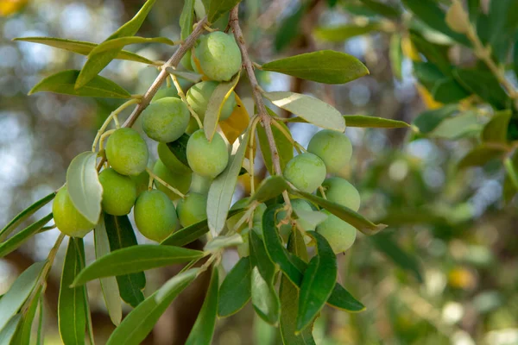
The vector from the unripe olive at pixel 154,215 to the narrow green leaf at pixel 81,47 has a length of 81 mm.
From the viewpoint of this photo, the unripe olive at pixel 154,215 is 397 mm away.
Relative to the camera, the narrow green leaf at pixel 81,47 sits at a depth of 388 mm.
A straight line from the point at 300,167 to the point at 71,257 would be 123 mm long.
